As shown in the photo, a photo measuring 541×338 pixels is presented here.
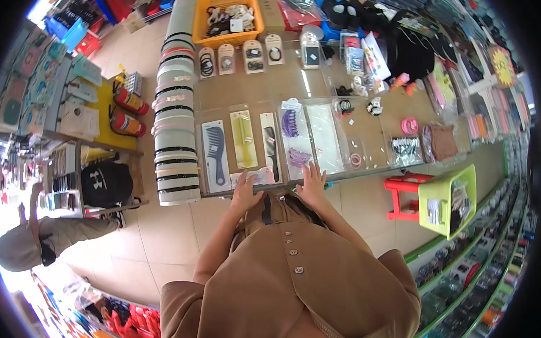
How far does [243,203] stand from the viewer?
18.93 inches

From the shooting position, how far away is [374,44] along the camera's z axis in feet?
1.802

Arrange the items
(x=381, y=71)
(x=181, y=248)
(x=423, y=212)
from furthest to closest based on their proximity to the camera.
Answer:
(x=181, y=248), (x=423, y=212), (x=381, y=71)

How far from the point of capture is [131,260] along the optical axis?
1220 millimetres

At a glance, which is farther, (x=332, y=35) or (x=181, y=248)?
(x=181, y=248)

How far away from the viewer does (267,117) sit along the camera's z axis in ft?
2.138

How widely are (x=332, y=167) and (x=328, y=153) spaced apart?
0.053 m

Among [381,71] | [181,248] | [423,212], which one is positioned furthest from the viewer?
[181,248]

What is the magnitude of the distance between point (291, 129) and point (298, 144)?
0.055 metres

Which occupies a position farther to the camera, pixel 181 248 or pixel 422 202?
pixel 181 248

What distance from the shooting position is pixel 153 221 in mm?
1265

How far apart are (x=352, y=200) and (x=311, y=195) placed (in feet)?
3.469

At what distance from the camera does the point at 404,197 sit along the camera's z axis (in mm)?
1555

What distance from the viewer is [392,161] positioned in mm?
663

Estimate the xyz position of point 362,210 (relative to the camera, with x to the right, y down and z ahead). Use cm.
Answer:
(78.5, 35.0, 139.8)

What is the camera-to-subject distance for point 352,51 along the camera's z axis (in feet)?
2.056

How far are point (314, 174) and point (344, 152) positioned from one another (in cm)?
18.7

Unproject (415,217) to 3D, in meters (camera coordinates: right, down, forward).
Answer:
(1.289, 0.423, 1.198)

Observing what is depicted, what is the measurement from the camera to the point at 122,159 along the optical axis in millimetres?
1049

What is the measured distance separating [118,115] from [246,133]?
1096 millimetres

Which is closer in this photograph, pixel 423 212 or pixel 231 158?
pixel 231 158

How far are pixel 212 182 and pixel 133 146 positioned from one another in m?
1.169

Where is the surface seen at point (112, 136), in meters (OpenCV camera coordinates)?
(-1.097, -0.227, 0.901)
